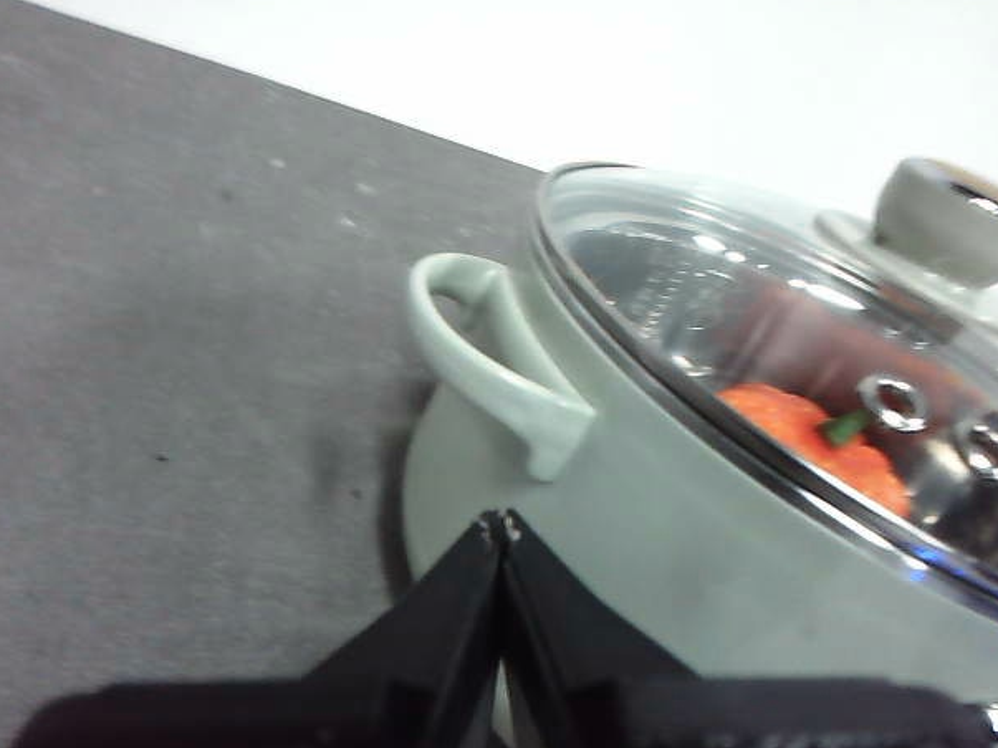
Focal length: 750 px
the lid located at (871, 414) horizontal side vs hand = right
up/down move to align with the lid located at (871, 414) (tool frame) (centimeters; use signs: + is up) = -3.6
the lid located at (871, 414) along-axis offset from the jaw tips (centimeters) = 14.1
